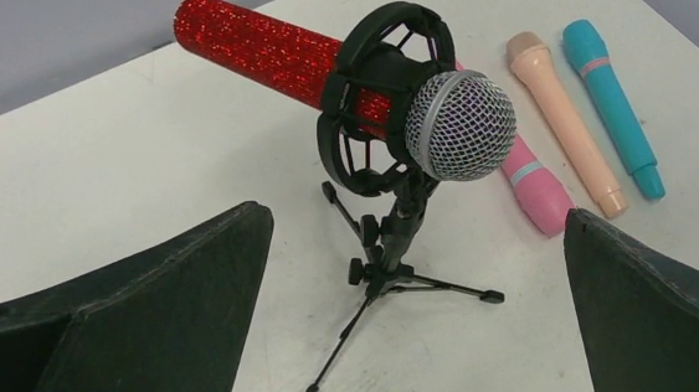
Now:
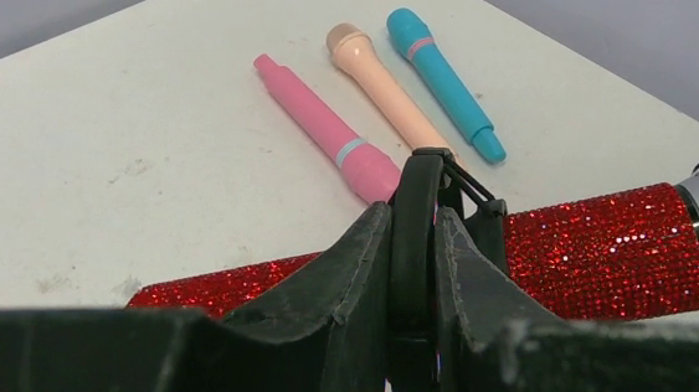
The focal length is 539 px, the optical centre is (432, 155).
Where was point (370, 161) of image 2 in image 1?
[546, 188]
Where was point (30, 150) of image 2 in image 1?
[247, 122]
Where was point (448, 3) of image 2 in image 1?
[621, 10]
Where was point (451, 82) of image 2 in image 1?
[622, 109]
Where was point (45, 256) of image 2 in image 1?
hidden
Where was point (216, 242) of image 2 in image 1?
hidden
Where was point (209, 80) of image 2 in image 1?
hidden
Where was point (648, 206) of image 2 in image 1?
moved
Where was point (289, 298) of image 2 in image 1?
on the gripper
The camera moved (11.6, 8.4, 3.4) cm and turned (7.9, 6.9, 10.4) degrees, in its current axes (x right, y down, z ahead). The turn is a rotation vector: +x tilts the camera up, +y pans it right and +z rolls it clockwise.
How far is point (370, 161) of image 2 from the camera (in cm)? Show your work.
In image 1: (546, 188)
Lens distortion: small
With the camera's turn undone = (546, 188) rotated by (-7.9, -6.9, -10.4) degrees = (492, 247)
Shift in x = 492 − 370 = 122 px
Pixels from centre = 492 − 432 = 60 px
Depth = (focal length × move right − pixels from centre × move ahead) / shift = (539 × 11.6 − 60 × 3.4) / 122 = (6252.4 − 204) / 122 = 6048.4 / 122 = 49.6 cm
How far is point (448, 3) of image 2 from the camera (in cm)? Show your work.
In image 1: (621, 10)
Lens distortion: small
With the camera's turn undone = (621, 10) rotated by (-7.9, -6.9, -10.4) degrees = (526, 66)
Shift in x = 526 − 448 = 78 px
Pixels from centre = 526 − 432 = 94 px
Depth = (focal length × move right − pixels from centre × move ahead) / shift = (539 × 11.6 − 94 × 3.4) / 78 = (6252.4 − 319.6) / 78 = 5932.8 / 78 = 76.1 cm
